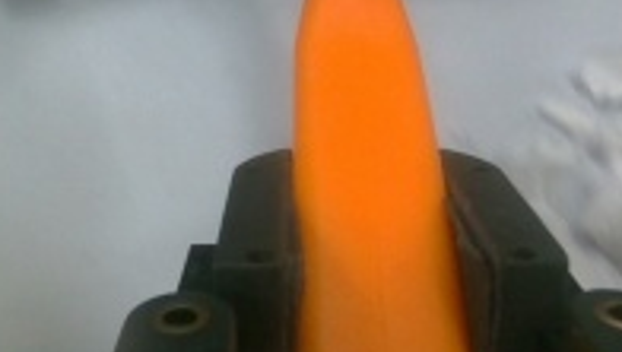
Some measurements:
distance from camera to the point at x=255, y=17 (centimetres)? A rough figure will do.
25 centimetres.
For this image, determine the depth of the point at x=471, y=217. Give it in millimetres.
85 millimetres.
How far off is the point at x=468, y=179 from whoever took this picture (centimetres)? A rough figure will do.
9 centimetres.
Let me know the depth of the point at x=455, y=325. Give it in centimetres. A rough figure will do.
8 centimetres.
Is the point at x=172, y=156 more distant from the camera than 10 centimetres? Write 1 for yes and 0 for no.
1
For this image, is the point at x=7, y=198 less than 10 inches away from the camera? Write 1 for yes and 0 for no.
1
